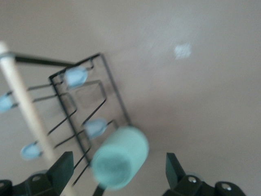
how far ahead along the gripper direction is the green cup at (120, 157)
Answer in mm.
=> 68 mm.
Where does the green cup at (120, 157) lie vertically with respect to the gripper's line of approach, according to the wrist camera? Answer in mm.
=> 37 mm down.
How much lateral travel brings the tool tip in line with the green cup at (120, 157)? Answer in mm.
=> 4 mm left.
